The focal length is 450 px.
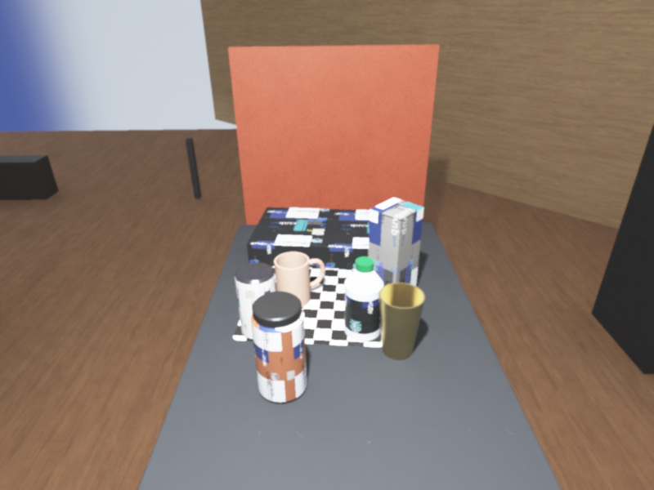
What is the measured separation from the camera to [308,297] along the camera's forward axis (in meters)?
0.87

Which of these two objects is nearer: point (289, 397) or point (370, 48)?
point (289, 397)

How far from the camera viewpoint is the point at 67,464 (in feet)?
4.63

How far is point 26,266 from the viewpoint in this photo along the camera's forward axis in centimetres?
248.8

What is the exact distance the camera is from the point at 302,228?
1.04 m

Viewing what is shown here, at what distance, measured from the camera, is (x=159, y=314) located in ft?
6.87

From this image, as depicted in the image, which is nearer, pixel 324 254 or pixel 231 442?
pixel 231 442

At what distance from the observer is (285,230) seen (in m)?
1.03

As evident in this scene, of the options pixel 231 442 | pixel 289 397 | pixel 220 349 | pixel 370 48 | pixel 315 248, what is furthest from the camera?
pixel 370 48

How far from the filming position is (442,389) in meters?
0.68

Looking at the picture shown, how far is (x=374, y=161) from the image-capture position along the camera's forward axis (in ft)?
4.17

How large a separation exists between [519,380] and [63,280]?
2226mm

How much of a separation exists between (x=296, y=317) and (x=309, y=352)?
0.566 ft

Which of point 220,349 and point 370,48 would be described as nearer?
point 220,349

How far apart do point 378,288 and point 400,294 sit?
0.128ft

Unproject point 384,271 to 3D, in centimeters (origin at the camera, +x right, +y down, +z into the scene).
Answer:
(10.7, 4.9, 83.5)

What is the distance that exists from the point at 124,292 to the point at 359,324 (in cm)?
183.5

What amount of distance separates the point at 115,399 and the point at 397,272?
1320mm

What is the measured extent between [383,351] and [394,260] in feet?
0.54

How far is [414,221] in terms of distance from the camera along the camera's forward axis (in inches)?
31.59

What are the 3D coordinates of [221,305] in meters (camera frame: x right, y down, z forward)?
(-0.202, 0.117, 0.870)

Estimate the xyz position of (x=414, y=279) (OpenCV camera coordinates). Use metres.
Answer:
(0.169, 0.067, 0.876)

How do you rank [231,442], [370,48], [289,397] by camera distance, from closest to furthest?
[231,442] → [289,397] → [370,48]
